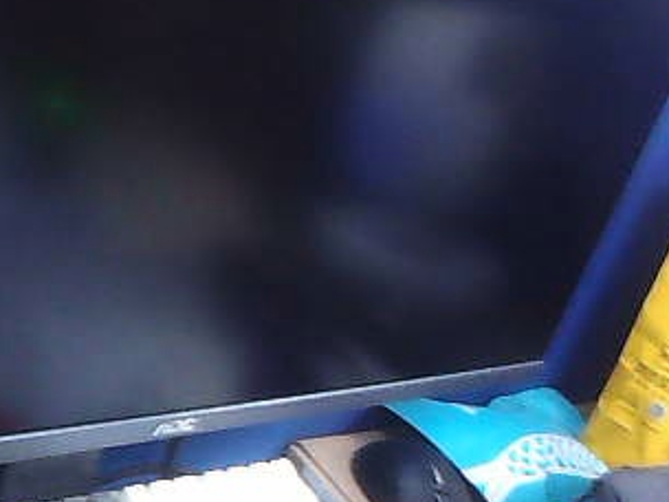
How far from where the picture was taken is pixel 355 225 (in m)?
0.51

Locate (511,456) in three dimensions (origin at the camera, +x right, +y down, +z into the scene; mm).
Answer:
(138, 161, 792)

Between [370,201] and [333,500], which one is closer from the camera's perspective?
[370,201]

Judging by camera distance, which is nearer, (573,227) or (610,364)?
(573,227)

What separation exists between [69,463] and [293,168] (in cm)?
26.5

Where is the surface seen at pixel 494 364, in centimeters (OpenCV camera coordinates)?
(10.4, 7.5, 66.5)

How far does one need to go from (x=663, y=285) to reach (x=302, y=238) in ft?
1.55

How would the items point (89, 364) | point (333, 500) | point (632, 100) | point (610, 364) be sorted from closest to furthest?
point (89, 364), point (632, 100), point (333, 500), point (610, 364)

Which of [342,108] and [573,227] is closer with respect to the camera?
[342,108]

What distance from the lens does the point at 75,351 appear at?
0.44 meters

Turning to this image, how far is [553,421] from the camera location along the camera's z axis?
0.90m

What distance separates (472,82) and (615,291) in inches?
19.49

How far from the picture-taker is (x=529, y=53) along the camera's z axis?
52.7cm

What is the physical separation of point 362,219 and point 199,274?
96 millimetres

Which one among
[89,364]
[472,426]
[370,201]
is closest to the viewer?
[89,364]

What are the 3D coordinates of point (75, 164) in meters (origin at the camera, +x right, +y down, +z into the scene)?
(-0.103, -0.035, 0.390)

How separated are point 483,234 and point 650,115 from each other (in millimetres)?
133

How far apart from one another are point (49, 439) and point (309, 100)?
0.647ft

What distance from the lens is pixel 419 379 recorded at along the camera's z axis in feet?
2.03

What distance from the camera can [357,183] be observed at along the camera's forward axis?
0.50 m

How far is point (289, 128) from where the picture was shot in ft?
1.48

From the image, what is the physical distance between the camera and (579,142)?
59.4 centimetres

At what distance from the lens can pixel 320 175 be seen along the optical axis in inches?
18.84
